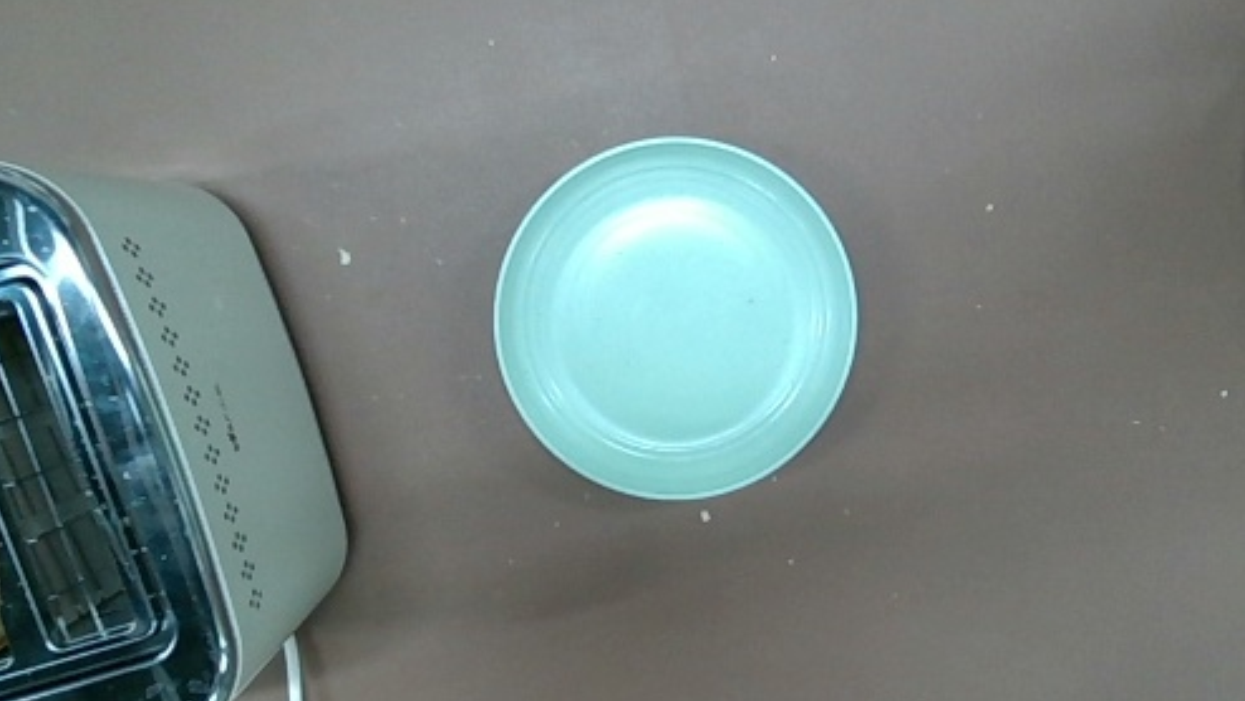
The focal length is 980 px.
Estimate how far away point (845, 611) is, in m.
0.58
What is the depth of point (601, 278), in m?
0.55
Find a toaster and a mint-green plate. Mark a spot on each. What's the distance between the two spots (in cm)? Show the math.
Toaster: pixel (84, 334), depth ≈ 37.3 cm
Mint-green plate: pixel (674, 286), depth ≈ 55.0 cm
Offset across the image ≈ 23.3 cm
Depth offset = 55.0 - 37.3 = 17.7 cm
Distance = √(offset across the image² + depth offset²) = √(23.3² + 17.7²) = 29.3 cm
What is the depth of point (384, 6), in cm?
53.4
